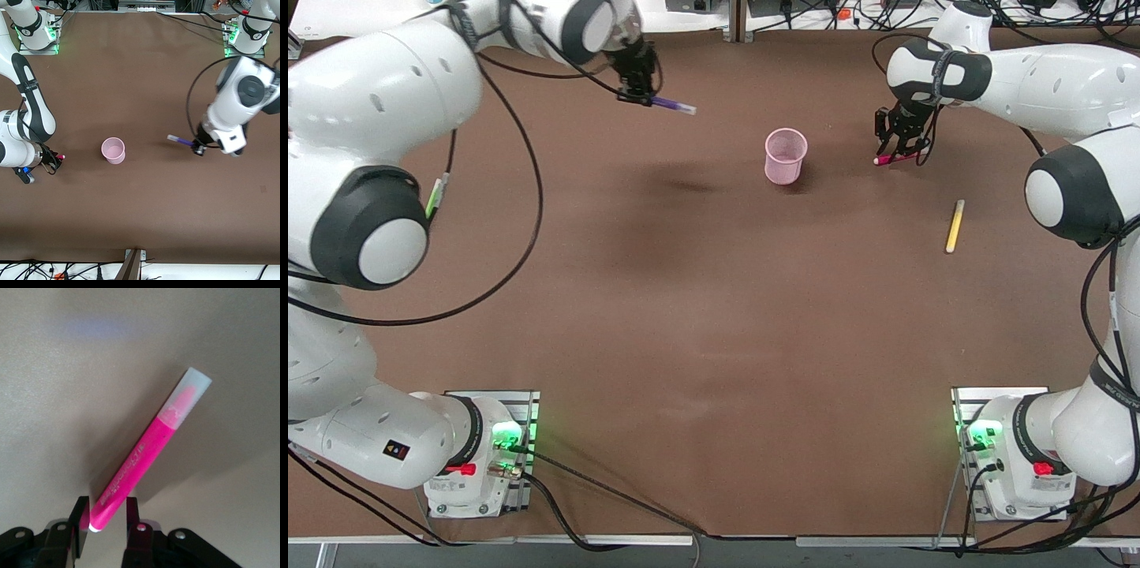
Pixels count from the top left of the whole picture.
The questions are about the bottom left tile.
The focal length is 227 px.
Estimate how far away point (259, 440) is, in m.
0.16
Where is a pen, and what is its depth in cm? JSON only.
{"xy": [152, 451], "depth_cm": 14.7}
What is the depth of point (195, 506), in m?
0.18
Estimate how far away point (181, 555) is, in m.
0.10
